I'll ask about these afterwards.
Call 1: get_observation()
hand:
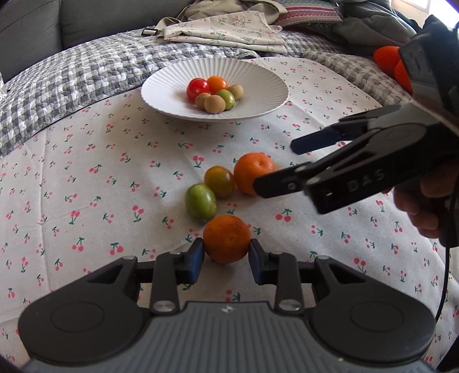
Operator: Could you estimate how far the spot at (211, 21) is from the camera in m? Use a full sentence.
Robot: The depth of the spot at (211, 21) is 0.476 meters.
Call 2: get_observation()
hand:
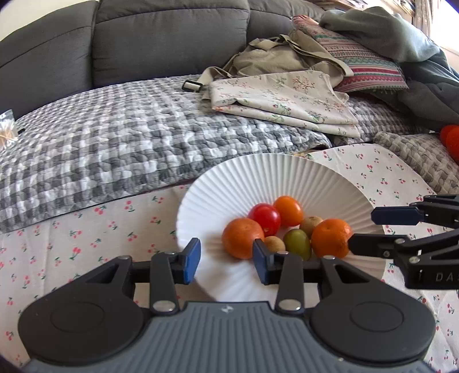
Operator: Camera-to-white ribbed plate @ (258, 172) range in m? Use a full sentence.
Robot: The depth at the white ribbed plate @ (258, 172) is 0.258 meters.
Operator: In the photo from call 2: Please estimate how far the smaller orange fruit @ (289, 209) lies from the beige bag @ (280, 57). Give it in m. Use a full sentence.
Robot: The estimated distance from the beige bag @ (280, 57) to the smaller orange fruit @ (289, 209) is 0.513 meters.
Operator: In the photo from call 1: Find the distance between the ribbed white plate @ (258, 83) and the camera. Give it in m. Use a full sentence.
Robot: Seen from the camera, the ribbed white plate @ (258, 83) lies at a depth of 0.311 meters.
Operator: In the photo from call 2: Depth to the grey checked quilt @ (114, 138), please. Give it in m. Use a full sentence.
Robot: From the lens, the grey checked quilt @ (114, 138) is about 0.269 meters away.
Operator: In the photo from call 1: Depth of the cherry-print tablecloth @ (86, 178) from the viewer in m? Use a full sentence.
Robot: The camera's distance to the cherry-print tablecloth @ (86, 178) comes out to 0.213 meters.
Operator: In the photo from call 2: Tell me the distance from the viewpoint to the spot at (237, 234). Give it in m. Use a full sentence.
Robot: The distance between the lens and the spot at (237, 234) is 0.176 meters.
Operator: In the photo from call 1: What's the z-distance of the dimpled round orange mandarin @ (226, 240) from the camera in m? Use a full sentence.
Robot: From the lens, the dimpled round orange mandarin @ (226, 240) is about 0.134 meters away.
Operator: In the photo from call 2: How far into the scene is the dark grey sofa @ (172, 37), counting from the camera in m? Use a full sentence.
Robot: The estimated depth of the dark grey sofa @ (172, 37) from the camera is 0.551 meters.
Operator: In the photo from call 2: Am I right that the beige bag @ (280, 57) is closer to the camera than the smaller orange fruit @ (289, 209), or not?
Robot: no
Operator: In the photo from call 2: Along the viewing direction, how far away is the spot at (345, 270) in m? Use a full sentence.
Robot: The spot at (345, 270) sits 0.078 meters from the camera.
